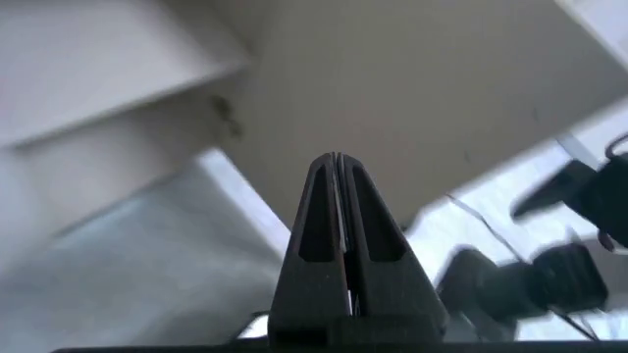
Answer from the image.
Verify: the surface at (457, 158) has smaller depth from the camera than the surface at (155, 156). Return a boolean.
True
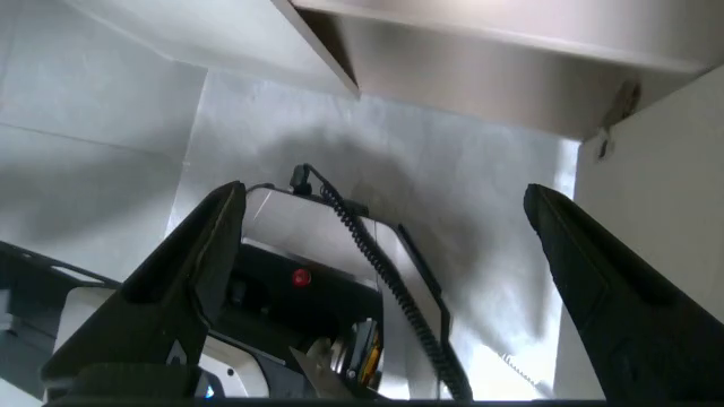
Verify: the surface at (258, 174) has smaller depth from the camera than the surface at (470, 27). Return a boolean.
False
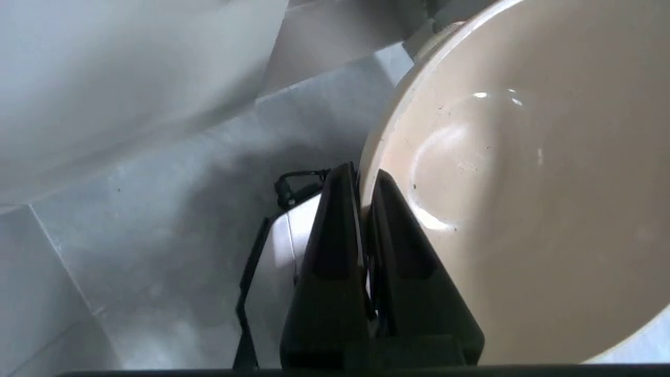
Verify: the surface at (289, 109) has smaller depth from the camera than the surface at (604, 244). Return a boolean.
False
